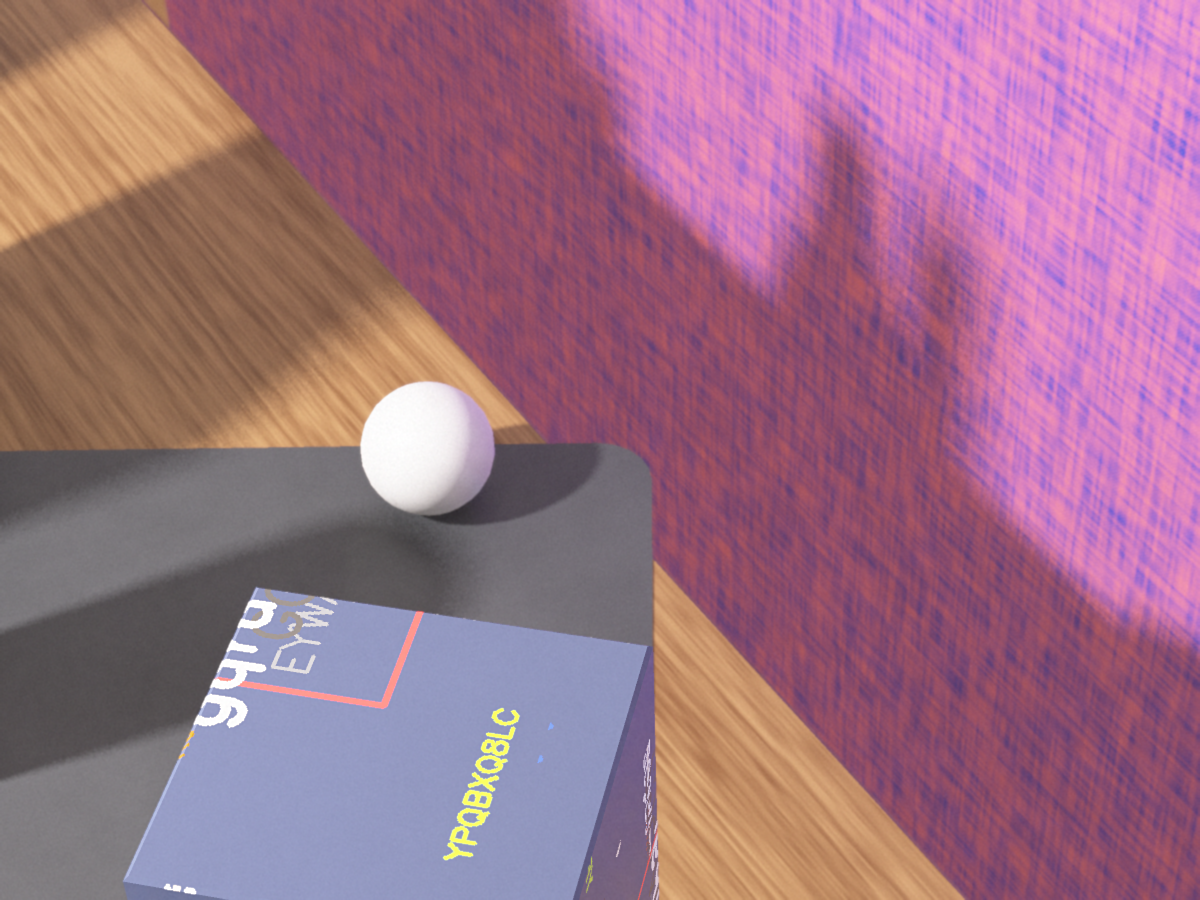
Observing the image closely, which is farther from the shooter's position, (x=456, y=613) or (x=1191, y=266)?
(x=1191, y=266)

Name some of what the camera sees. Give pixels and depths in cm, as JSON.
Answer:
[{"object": "ball", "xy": [427, 448], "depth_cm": 76.1}]

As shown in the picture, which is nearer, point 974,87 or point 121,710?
point 121,710

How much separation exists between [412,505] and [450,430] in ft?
0.086

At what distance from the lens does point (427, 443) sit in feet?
2.497

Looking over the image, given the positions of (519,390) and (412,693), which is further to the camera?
(519,390)

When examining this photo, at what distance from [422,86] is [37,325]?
0.630 metres

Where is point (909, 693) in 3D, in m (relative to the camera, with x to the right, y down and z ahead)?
(0.146, 0.115, 1.228)

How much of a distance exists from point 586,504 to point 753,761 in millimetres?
112

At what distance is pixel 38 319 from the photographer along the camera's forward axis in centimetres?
86.3

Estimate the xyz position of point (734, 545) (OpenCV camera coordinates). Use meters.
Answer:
(0.069, 0.049, 1.336)

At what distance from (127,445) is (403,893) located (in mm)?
435

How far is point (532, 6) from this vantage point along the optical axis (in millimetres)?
1295

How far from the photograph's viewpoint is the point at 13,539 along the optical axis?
786 millimetres

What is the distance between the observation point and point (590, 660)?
0.438m

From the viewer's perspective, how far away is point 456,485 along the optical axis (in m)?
0.767

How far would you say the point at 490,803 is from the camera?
416 mm

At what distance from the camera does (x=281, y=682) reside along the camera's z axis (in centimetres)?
43.7
